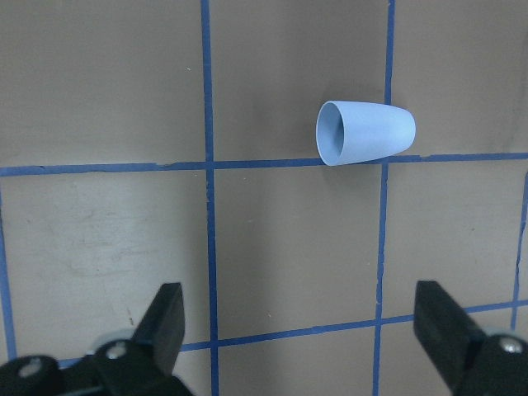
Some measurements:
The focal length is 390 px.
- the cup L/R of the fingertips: Right
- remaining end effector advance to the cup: 29.3cm
